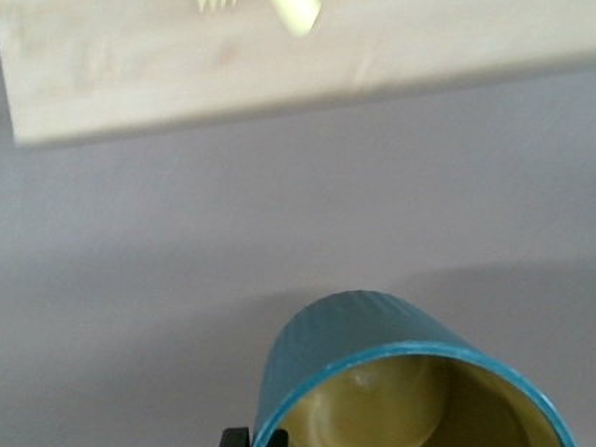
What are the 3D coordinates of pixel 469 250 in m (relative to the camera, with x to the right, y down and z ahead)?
(0.087, 0.014, 0.285)

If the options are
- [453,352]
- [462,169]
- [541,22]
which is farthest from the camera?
[462,169]

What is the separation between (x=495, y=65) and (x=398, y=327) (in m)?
0.160

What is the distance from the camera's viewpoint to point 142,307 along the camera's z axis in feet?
1.033

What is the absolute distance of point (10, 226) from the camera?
0.324 metres

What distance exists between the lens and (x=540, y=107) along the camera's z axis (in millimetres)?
276

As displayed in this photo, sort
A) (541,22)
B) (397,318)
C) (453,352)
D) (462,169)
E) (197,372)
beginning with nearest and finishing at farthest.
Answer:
(453,352)
(397,318)
(541,22)
(462,169)
(197,372)

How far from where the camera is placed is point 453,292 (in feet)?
0.941

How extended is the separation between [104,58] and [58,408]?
8.06 inches

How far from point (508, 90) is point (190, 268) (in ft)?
0.615

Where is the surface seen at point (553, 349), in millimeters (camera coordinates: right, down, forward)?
(130, 65, 283)

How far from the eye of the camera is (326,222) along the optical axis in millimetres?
295

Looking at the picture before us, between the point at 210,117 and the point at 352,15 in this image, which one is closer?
the point at 352,15

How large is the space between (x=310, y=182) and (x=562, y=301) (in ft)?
0.464

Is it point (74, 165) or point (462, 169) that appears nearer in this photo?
point (462, 169)

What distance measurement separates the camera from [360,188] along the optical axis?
29.1 cm

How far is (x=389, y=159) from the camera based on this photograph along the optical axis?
288 millimetres

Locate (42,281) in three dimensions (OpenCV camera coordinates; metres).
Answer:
(-0.150, 0.034, 0.324)

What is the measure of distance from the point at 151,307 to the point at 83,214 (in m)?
0.065

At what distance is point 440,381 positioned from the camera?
215mm

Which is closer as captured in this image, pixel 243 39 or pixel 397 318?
pixel 397 318

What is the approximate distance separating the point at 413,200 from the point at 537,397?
0.537 feet

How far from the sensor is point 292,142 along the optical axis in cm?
29.5
